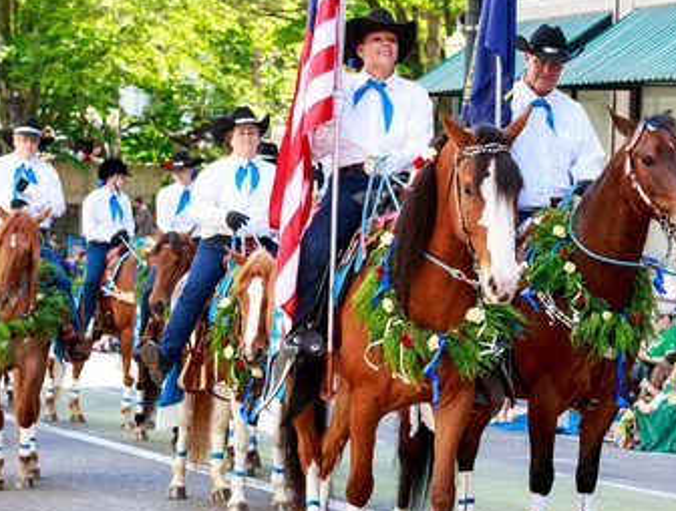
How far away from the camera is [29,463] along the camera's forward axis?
15.2 m

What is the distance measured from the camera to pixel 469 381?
1004 cm

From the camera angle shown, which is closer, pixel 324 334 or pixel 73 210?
pixel 324 334

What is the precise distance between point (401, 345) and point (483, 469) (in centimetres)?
766

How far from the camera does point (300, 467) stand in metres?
11.6

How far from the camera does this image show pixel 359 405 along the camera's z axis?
10298 mm

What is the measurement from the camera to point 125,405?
20.4m

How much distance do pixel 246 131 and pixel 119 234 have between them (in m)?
7.18

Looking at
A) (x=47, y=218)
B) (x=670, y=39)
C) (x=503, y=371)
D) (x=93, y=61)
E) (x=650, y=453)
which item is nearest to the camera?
(x=503, y=371)

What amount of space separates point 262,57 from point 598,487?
3357cm

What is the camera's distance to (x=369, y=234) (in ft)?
34.9

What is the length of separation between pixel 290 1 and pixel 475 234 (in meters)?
32.2

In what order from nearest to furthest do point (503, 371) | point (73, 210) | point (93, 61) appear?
point (503, 371), point (93, 61), point (73, 210)

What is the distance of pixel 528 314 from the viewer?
10765mm

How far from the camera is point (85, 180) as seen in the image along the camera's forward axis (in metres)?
51.6

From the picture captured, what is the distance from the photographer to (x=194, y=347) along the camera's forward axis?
48.8 ft

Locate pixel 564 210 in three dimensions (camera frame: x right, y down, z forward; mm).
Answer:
(1279, -255, 11125)

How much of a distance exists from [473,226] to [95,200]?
1271 cm

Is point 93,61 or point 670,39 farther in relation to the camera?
point 93,61

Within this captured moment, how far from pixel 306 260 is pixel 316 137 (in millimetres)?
708

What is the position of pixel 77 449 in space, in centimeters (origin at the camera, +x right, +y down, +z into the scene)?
(-235, 175, 1799)

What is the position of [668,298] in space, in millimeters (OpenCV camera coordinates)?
(4548, 596, 27046)

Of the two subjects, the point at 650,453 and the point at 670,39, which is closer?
the point at 650,453
